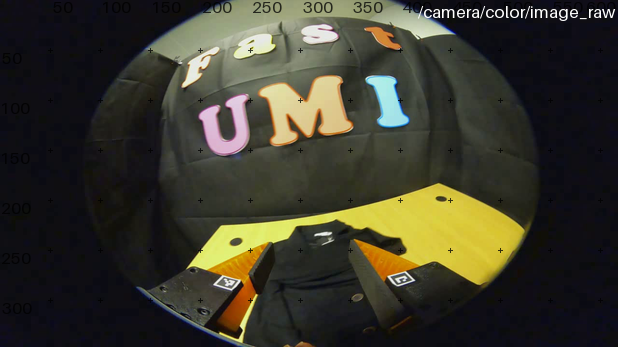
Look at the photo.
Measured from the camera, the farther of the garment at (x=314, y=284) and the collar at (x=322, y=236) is the collar.
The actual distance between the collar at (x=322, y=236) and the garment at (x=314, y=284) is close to 18.9 cm.
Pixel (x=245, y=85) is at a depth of 52.6 cm.
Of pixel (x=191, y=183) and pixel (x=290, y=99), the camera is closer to pixel (x=290, y=99).
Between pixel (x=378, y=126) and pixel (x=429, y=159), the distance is 31.6 cm.
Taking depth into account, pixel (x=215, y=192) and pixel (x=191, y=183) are 17.2 cm apart.
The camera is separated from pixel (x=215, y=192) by 64.4 cm.
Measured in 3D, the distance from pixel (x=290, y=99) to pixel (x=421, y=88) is 64.6 cm.
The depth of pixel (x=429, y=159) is 55.4 cm.
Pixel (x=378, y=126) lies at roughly 54.9 cm from the camera.
